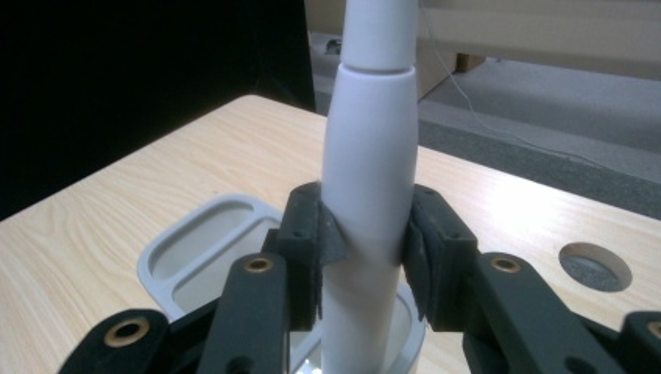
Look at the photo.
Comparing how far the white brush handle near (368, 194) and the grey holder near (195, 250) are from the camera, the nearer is the white brush handle.
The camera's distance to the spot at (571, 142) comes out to 1428 mm.
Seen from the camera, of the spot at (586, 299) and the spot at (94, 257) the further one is the spot at (94, 257).
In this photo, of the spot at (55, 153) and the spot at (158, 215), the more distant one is the spot at (55, 153).
